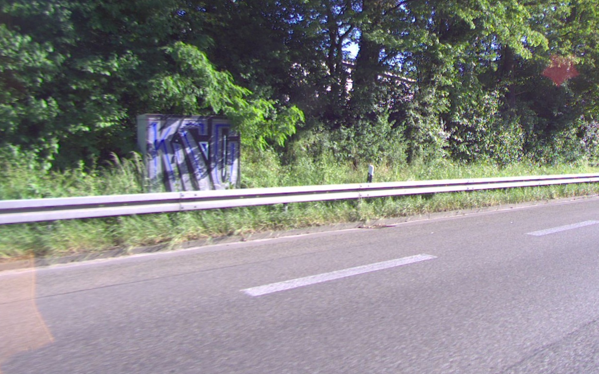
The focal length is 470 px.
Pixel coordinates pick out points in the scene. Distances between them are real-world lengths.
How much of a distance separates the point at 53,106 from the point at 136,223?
392 centimetres

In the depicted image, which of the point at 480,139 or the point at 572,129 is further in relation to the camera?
the point at 572,129

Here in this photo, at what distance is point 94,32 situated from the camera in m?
12.2

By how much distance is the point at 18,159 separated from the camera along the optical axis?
9.42 meters

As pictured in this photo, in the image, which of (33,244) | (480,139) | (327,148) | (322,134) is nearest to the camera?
(33,244)

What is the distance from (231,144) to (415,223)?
4480mm

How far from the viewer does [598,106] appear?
22729 mm

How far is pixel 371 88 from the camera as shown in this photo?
15058 mm

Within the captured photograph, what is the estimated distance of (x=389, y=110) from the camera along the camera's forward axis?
17363 millimetres

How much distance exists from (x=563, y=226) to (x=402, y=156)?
7.05m

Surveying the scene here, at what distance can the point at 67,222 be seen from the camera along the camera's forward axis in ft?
24.3

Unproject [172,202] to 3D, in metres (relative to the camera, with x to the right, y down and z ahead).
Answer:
(-2.08, 0.23, 8.17)

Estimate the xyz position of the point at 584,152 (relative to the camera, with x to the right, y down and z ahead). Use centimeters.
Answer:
(1478, -169, 2313)

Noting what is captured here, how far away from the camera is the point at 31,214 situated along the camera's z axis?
7026mm

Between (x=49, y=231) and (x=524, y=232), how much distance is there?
798 centimetres

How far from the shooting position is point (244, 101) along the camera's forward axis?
11.3 metres

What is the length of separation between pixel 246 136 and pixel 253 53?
161 inches

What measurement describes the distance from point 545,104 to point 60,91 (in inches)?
839

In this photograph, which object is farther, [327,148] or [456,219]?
[327,148]

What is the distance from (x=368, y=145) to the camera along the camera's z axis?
14972mm

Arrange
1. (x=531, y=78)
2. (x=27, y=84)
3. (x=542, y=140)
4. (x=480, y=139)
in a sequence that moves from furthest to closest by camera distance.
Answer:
1. (x=531, y=78)
2. (x=542, y=140)
3. (x=480, y=139)
4. (x=27, y=84)

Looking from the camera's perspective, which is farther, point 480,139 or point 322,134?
point 480,139

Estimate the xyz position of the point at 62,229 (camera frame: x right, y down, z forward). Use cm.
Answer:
(-333, 57, 721)
